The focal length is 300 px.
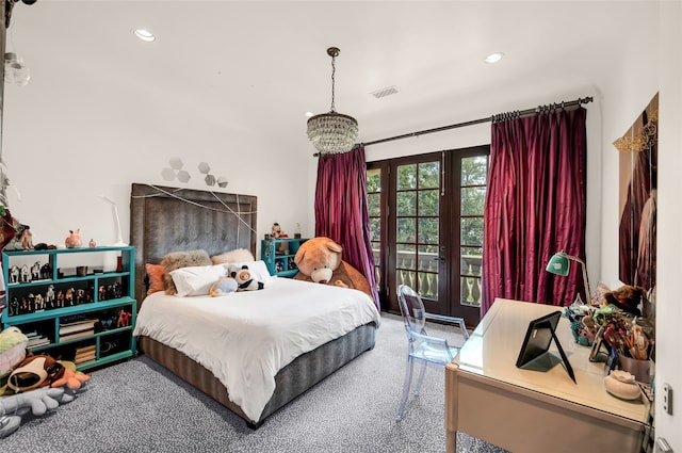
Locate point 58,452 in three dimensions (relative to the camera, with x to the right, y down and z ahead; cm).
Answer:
(-155, 124, 163)

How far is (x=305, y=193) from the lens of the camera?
4.83 meters

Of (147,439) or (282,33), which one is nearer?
(147,439)

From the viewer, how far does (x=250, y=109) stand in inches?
138

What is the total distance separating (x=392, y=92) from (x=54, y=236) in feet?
10.9

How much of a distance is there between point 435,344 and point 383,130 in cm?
291

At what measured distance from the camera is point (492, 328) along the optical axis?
5.73ft

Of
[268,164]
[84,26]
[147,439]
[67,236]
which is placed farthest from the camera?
[268,164]

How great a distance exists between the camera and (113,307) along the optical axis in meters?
2.73

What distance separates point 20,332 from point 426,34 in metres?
3.55

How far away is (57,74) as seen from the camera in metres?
2.51

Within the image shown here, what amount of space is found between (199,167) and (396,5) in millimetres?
2662

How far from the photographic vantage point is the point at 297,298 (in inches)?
103

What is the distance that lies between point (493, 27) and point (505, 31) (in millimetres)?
108

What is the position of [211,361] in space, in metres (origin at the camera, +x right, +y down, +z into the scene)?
(-0.88, 0.92, 2.02)

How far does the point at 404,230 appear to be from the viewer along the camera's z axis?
400cm

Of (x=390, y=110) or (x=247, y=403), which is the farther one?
(x=390, y=110)

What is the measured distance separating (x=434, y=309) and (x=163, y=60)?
382cm

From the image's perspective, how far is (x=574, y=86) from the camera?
8.99 ft

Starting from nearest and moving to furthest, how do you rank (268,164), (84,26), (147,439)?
1. (147,439)
2. (84,26)
3. (268,164)

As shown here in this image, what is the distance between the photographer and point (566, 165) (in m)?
2.79

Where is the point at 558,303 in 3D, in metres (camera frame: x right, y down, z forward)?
(2.02, 0.71, 2.76)

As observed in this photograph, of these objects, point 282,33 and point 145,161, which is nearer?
point 282,33
